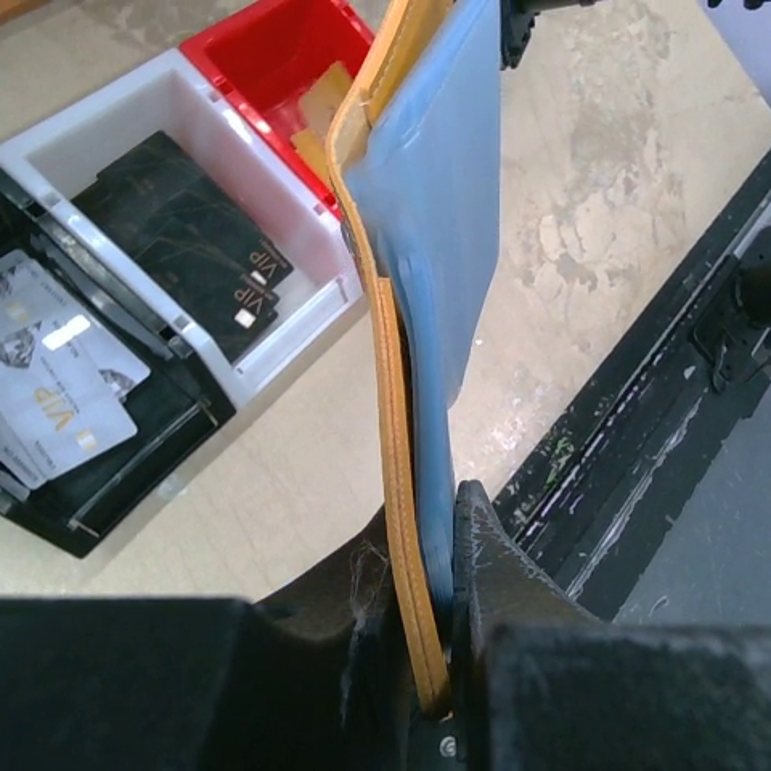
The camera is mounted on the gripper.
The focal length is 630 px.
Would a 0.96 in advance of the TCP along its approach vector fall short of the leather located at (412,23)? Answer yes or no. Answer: yes
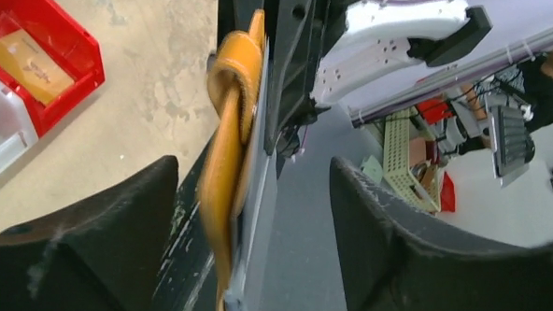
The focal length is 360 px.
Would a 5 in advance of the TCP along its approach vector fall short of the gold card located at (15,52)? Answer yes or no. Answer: yes
